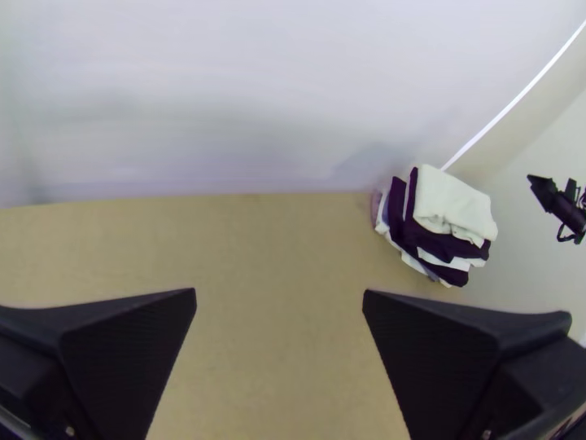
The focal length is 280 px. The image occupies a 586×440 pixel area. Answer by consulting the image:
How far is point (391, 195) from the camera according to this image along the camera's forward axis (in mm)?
711

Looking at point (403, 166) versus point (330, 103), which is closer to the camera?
point (330, 103)

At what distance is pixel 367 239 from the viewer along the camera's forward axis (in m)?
0.687

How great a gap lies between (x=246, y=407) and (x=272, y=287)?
21.7cm

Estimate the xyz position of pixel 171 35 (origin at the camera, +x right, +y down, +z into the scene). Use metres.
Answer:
(-0.167, -0.262, 0.306)

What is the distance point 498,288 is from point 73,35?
2.134 meters

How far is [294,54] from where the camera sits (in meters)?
0.419

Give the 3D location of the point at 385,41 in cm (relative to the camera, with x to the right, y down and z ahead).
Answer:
(18.2, -34.3, 44.0)

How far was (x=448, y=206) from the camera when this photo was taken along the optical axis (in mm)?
600

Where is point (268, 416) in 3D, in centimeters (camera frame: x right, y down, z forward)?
(-3.5, 30.5, 35.8)

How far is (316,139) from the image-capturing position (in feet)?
2.117

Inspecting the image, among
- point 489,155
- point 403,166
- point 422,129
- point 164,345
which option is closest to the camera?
point 164,345

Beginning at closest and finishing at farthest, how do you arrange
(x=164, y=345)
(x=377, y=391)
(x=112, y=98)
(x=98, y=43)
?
(x=164, y=345)
(x=98, y=43)
(x=112, y=98)
(x=377, y=391)

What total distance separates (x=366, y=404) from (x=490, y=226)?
0.526m

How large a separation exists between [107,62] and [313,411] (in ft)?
2.082

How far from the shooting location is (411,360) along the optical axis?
72 mm

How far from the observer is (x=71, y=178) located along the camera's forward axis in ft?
1.397

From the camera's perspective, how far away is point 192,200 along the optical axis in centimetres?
50.9

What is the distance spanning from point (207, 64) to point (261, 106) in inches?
5.70

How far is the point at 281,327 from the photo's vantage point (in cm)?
45.7

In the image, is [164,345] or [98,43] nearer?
[164,345]

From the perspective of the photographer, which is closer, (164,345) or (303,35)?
(164,345)

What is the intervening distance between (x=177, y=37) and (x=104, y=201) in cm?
30.3
